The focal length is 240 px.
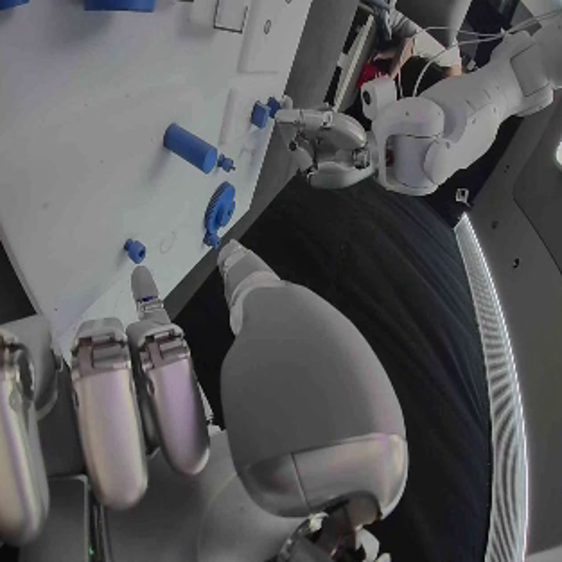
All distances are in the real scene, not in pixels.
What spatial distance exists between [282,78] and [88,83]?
29.4 cm

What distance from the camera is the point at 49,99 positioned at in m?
0.062

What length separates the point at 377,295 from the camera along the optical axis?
1.167 meters

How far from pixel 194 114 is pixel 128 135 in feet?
0.224

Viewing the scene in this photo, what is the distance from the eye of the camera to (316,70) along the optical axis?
45.9 cm

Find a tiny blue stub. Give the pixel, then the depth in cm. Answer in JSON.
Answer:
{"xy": [135, 248], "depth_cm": 15.2}

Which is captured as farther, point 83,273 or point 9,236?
point 83,273

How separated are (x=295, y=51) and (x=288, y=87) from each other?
0.219ft

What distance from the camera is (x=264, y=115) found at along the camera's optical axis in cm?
26.5

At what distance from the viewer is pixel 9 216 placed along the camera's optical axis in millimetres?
59

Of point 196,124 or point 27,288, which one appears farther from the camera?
point 196,124

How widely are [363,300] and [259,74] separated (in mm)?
977

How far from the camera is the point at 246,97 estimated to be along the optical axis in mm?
238

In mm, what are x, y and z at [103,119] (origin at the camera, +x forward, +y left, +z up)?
(93, 89, 71)

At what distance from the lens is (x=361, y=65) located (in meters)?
1.671

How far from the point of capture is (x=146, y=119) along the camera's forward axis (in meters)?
0.121

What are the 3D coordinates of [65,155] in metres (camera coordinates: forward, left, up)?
(0.079, 0.100, 0.052)

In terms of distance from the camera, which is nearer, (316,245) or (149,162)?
(149,162)
